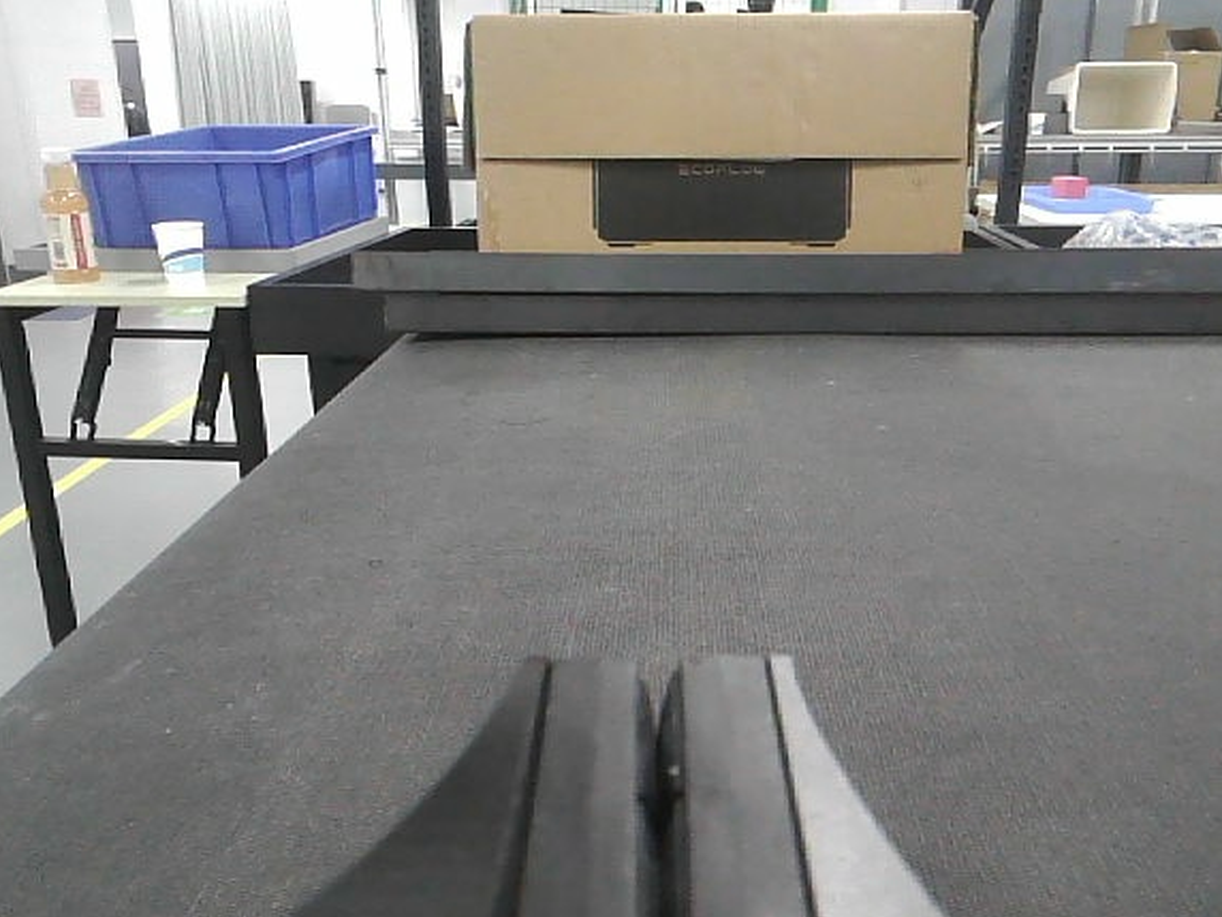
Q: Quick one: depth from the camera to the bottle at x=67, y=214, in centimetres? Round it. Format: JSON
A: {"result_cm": 152}
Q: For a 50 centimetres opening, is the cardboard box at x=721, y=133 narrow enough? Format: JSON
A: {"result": true}
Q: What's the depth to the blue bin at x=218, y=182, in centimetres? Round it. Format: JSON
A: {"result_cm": 157}
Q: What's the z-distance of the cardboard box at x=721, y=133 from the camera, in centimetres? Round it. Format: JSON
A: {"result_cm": 97}
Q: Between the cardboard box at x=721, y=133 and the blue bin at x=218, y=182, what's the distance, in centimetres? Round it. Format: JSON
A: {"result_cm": 93}
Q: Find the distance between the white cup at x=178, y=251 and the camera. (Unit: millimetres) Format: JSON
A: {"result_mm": 1510}
